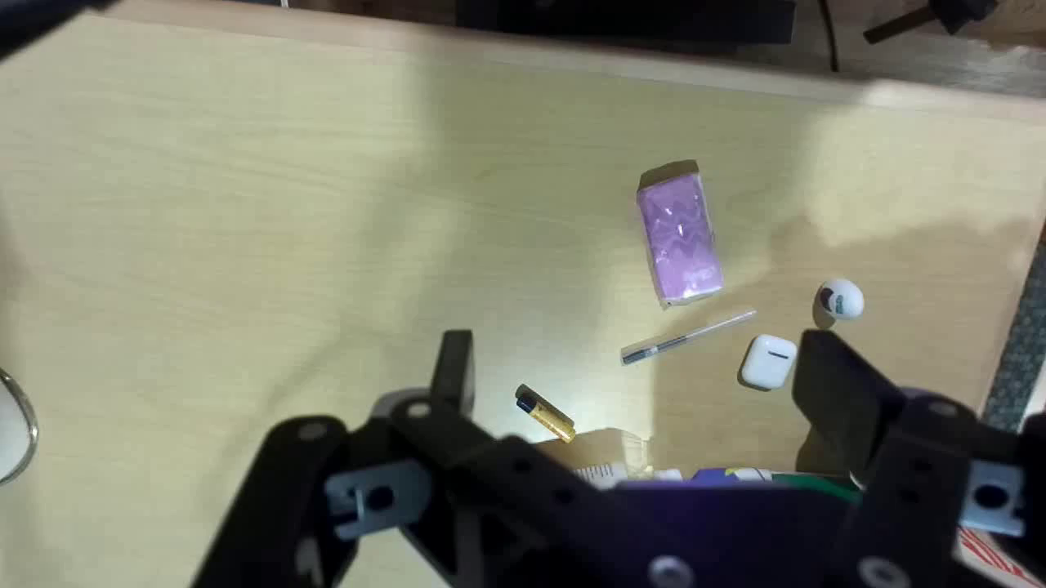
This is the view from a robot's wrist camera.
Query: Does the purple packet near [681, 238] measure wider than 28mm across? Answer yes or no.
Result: Yes
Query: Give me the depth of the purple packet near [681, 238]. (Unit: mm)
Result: I'd say 548mm.
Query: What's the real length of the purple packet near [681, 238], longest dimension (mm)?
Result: Around 114mm, longest side.
